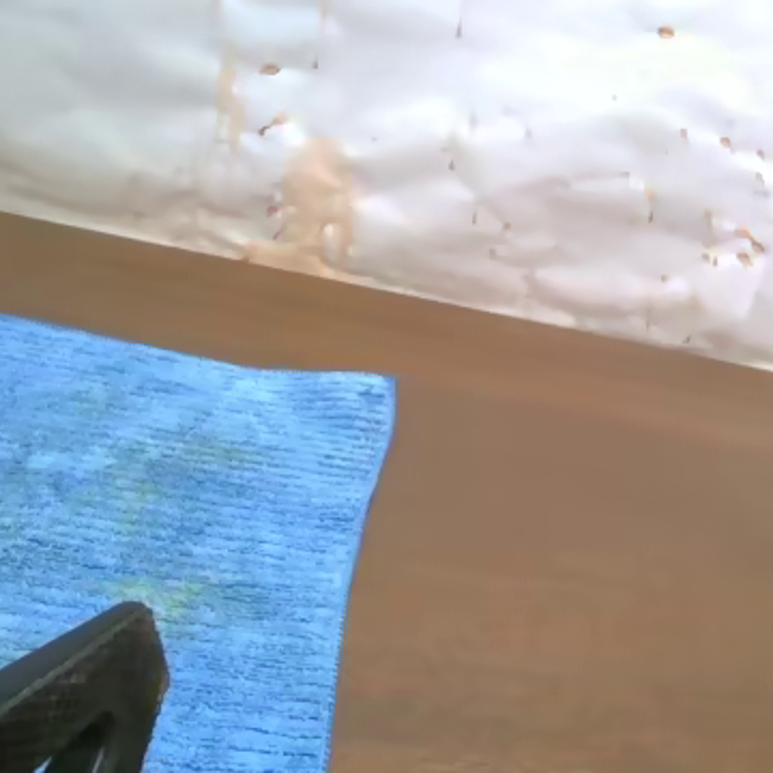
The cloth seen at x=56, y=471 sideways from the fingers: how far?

left by 21.7cm

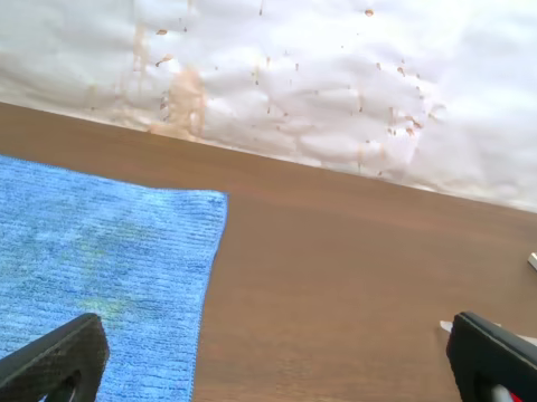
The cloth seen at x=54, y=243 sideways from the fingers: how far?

left by 21.2cm

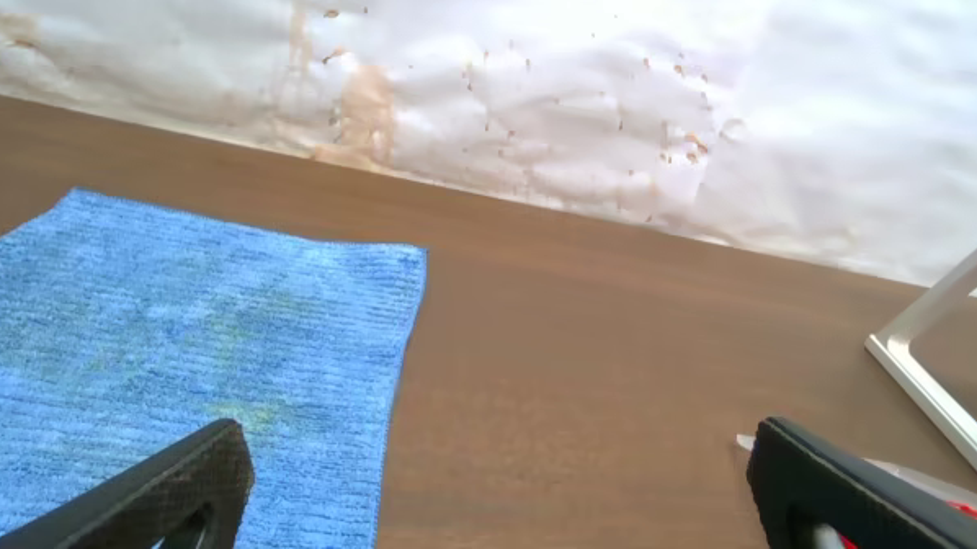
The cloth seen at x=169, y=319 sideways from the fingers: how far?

left by 21.7cm

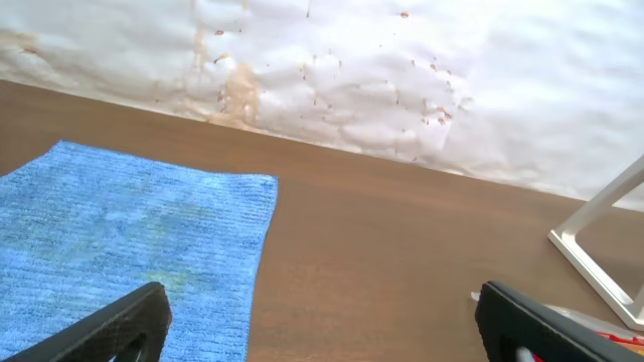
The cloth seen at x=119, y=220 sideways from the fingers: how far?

left by 21.7cm

